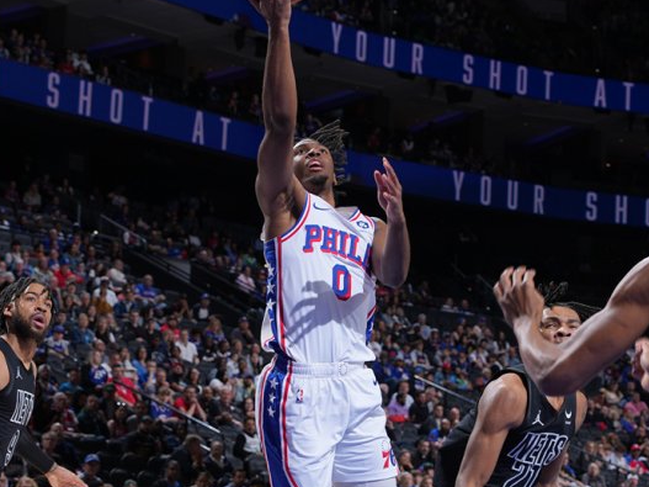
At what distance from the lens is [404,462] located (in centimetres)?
1952

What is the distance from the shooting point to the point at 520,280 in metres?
4.60

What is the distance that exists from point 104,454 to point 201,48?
1947 cm

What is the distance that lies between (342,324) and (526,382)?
34.4 inches

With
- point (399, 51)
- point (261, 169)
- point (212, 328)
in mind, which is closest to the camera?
point (261, 169)

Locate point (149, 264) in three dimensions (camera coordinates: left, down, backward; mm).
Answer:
(3383, 406, -27541)

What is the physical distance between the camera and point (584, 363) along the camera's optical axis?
4184 mm

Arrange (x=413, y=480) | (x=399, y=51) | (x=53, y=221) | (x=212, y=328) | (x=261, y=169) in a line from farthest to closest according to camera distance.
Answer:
(x=399, y=51)
(x=53, y=221)
(x=212, y=328)
(x=413, y=480)
(x=261, y=169)

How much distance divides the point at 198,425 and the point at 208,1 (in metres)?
14.2

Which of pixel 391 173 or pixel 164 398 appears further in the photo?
pixel 164 398

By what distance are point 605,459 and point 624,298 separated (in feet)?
67.5

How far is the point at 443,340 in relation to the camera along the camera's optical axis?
29.8 m

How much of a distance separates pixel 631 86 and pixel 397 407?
1660 centimetres

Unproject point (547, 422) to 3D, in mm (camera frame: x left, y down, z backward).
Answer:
(-1026, 822, -6544)

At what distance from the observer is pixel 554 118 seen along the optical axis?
3919 cm

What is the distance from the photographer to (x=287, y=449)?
633 centimetres

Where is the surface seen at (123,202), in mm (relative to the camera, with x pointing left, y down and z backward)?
(4350, -879, -30887)

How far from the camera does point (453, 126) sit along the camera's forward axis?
39.6 meters

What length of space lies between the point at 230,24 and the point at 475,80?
21.3ft

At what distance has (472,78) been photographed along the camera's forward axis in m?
34.9

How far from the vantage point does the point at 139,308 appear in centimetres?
2308

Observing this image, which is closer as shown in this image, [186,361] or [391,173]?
[391,173]
